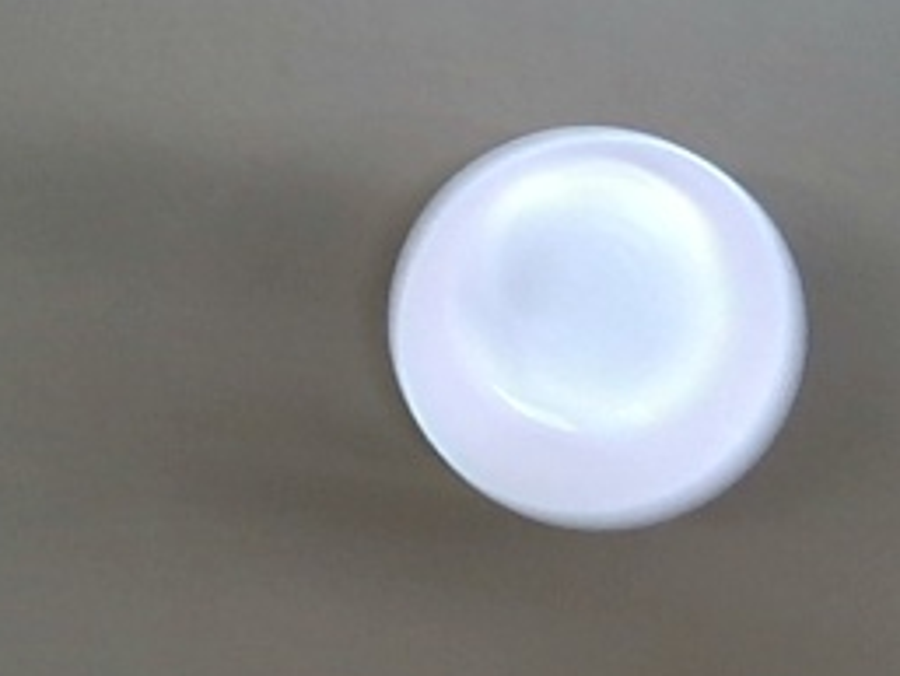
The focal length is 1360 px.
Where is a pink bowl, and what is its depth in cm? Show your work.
Location: (593, 334)
Edges: (386, 327), (807, 327)
Span in the image = 807 - 386 = 421 px
True span: about 13.3 cm
Depth = focal length * true span / span in the image = 1360 * 13.3 / 421 = 43.0 cm
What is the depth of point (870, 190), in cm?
43.1
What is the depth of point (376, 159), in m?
0.434
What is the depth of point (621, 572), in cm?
46.6
